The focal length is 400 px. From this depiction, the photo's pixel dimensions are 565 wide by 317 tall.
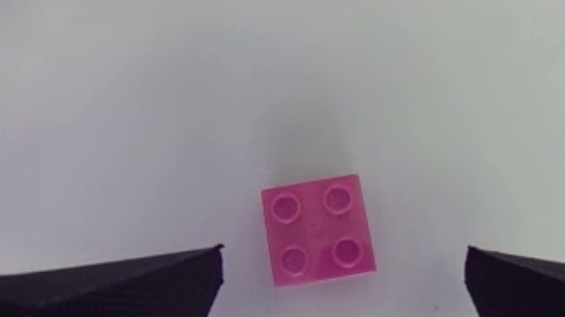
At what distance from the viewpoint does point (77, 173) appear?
16.4 centimetres

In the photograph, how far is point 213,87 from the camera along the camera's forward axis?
6.42 inches

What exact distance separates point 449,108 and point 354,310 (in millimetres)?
84

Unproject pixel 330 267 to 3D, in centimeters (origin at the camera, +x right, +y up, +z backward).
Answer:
(1.4, -3.3, -11.5)

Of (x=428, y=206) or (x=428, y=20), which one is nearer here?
(x=428, y=206)

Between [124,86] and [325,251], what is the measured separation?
0.119 m

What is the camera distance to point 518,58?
14.5 cm

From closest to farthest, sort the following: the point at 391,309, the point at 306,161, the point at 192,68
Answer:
the point at 391,309
the point at 306,161
the point at 192,68

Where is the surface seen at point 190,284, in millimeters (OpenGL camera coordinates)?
(-23, -30, -90)

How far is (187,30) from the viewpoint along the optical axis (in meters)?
0.175

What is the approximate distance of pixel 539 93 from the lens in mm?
139

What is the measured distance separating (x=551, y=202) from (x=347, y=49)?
0.104m

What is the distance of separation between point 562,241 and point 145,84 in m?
0.186

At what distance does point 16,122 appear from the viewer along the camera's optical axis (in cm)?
18.0

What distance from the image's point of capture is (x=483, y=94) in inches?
5.62

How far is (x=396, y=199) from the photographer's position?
0.137 metres

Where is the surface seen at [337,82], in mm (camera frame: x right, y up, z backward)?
(21, 30, -154)

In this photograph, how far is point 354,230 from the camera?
116mm

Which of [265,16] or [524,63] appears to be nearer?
[524,63]

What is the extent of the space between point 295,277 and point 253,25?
0.361 feet

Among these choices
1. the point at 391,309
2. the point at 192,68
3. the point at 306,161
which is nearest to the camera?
the point at 391,309

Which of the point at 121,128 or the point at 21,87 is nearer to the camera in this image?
the point at 121,128

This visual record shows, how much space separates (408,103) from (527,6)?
0.273ft
